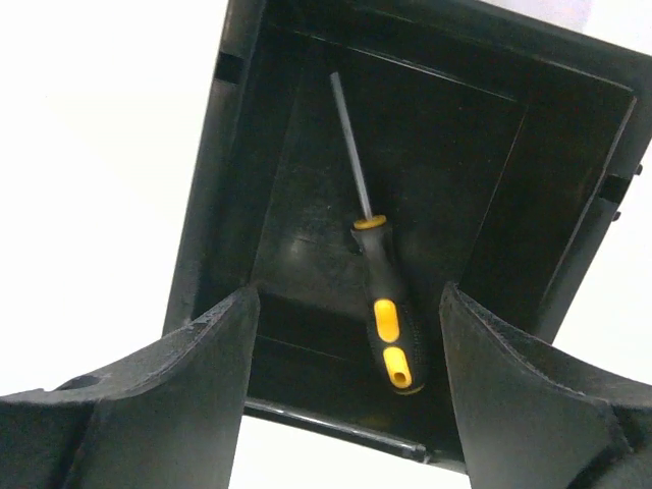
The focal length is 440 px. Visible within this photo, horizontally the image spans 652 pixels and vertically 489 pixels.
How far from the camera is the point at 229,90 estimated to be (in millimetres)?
126

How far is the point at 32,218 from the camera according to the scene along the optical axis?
216mm

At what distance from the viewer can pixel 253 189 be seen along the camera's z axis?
176 mm

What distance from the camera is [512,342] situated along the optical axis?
9.3cm

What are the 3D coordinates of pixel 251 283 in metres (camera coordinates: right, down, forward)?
(-0.036, 0.019, 0.215)

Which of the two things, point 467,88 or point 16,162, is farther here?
point 16,162

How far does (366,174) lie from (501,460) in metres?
0.134

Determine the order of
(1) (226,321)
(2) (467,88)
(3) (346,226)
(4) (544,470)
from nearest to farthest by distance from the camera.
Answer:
1. (4) (544,470)
2. (1) (226,321)
3. (2) (467,88)
4. (3) (346,226)

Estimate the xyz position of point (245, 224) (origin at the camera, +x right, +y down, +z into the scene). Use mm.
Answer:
(-33, -8, 181)

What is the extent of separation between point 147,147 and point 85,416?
16.8 cm

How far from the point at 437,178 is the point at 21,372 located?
239 mm

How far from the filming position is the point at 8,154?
207 millimetres

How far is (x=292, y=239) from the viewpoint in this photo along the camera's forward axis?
0.208 meters

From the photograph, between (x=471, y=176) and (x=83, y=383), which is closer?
(x=83, y=383)

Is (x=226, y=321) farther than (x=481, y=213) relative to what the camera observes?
No

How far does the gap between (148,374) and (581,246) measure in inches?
5.10

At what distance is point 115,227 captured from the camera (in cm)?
21.4

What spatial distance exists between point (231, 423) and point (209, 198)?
0.067 m

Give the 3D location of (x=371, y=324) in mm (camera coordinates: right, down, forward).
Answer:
(21, 37, 203)

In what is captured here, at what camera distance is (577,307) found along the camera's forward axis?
21.0 centimetres

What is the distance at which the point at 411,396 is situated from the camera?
206 mm

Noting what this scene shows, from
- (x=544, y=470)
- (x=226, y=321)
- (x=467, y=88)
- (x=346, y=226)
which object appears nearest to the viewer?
(x=544, y=470)

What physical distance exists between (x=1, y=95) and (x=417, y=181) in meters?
0.186
